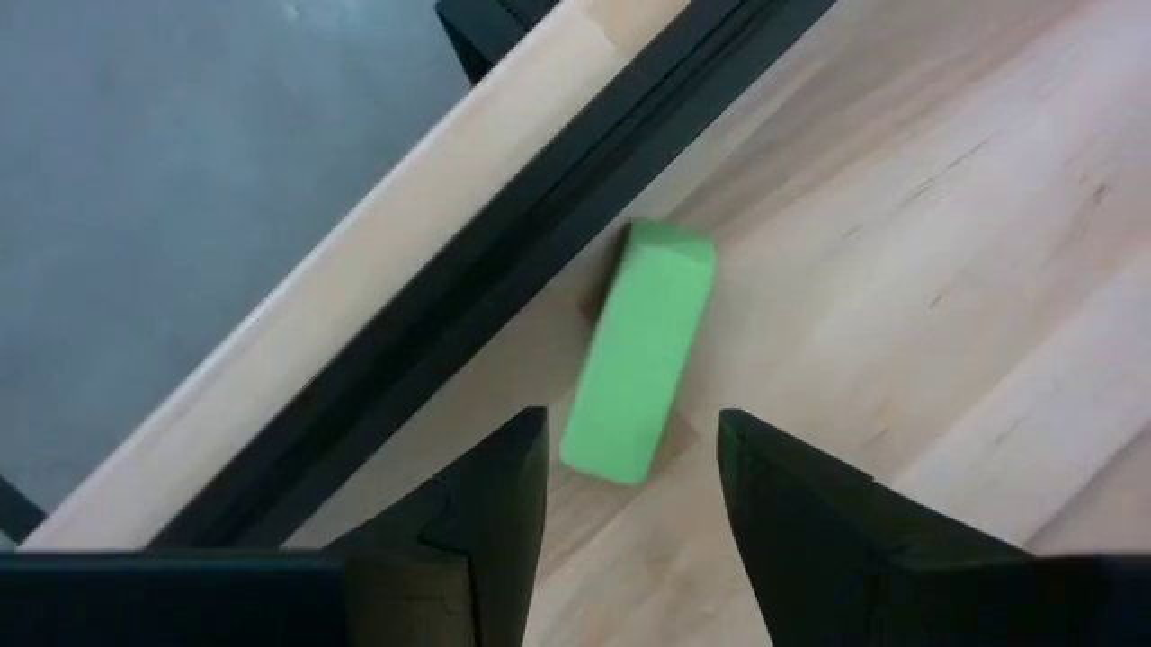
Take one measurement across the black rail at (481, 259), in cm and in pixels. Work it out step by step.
Actual size ≈ 2.1 cm
Edge pixels: (458, 236), (524, 304)
Size in pixels = √((524 - 458)² + (304 - 236)²) = 95 px
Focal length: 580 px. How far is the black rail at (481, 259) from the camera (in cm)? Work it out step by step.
Distance = focal length × actual size / size in pixels = 580 × 2.1 / 95 = 12.8 cm
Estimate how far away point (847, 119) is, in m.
0.137
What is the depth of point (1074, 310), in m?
0.144
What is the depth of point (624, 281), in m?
0.128
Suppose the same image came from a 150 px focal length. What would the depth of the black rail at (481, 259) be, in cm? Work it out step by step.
Distance = focal length × actual size / size in pixels = 150 × 2.1 / 95 = 3.3 cm
